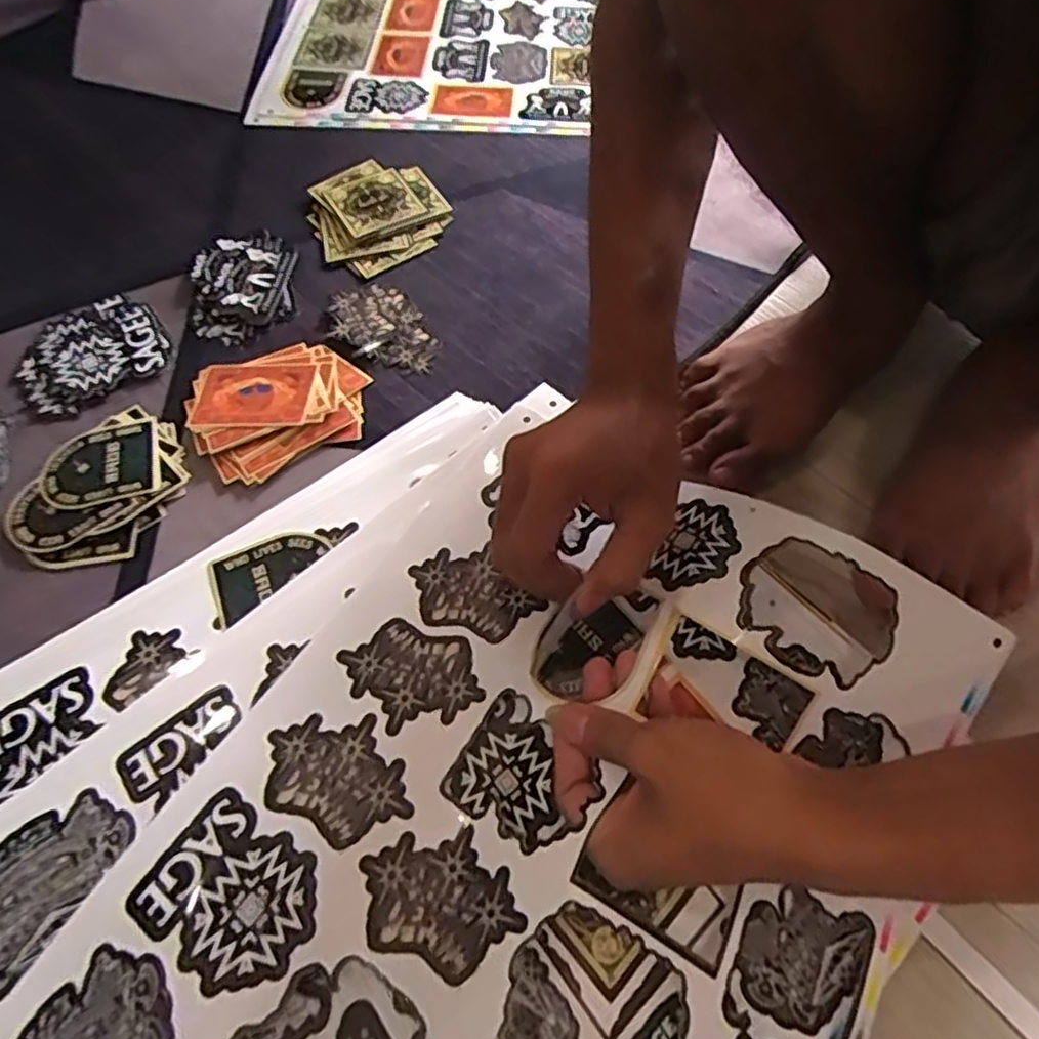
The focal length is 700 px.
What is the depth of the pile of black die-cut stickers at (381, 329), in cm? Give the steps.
Endpoints: (325, 339), (438, 339)
Physical size ≈ 8.5 cm
Size in the image = 438 − 325 = 113 px
Distance from the camera = focal length × physical size ÷ size in the image = 700 × 8.5 ÷ 113 = 52.7 cm
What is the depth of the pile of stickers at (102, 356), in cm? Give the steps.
Endpoints: (15, 391), (160, 321)
Physical size ≈ 11.7 cm
Size in the image = √((160 − 15)² + (391 − 321)²) = 161 px
Distance from the camera = focal length × physical size ÷ size in the image = 700 × 11.7 ÷ 161 = 50.9 cm
